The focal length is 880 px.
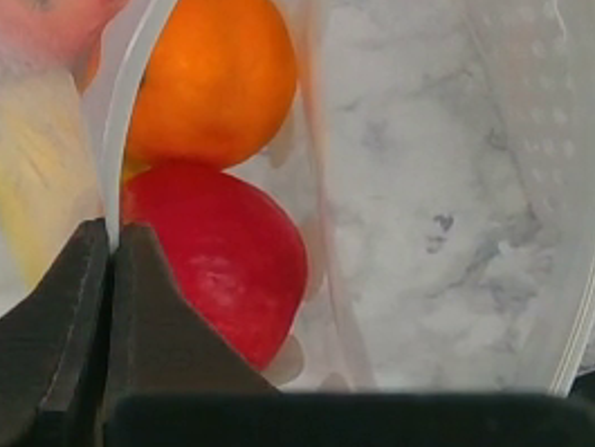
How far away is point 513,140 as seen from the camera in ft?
1.40

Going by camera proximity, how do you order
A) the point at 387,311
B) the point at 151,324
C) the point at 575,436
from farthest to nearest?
the point at 387,311 → the point at 151,324 → the point at 575,436

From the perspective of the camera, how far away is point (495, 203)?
437 mm

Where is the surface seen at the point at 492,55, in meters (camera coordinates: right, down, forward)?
(0.085, -0.075, 0.401)

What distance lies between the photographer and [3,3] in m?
0.33

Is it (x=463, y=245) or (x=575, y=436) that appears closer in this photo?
(x=575, y=436)

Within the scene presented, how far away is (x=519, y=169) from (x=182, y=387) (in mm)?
372

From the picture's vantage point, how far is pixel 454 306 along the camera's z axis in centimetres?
43.9

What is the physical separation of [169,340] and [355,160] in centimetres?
32.5

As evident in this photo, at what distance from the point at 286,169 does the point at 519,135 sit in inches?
4.20

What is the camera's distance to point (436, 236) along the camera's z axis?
0.43 meters

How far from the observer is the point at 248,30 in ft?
0.97

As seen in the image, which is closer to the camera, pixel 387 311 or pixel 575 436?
pixel 575 436

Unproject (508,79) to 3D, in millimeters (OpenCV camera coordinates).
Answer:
(91, -63, 398)

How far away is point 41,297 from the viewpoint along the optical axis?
10.5 cm

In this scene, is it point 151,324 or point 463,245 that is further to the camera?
point 463,245

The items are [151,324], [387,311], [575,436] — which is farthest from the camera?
[387,311]

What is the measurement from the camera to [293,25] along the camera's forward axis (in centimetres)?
39.5

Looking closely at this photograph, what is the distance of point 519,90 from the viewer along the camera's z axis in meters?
0.40

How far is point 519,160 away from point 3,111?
23.6cm

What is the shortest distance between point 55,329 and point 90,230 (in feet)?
0.13

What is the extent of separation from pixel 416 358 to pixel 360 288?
4.5 cm

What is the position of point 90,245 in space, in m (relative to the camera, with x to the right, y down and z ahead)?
(-0.030, 0.003, 0.126)
